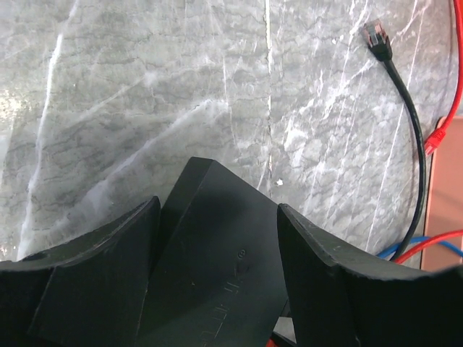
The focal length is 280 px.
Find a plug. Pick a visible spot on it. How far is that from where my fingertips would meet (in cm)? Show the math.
Where the fingertips would meet: at (219, 209), depth ≈ 14.9 cm
Plug: at (375, 35), depth ≈ 24.1 cm
Forward = object depth - fingertip depth = 24.1 - 14.9 = 9.2 cm
Right of the fingertips ≈ 13.0 cm
Down from the fingertips ≈ -13.8 cm
Distance = √(forward² + right² + down²) = √(9.2² + 13.0² + (-13.8)²) = 21.1 cm
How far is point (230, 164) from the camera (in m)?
0.180
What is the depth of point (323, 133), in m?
0.227
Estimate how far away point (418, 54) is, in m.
0.300
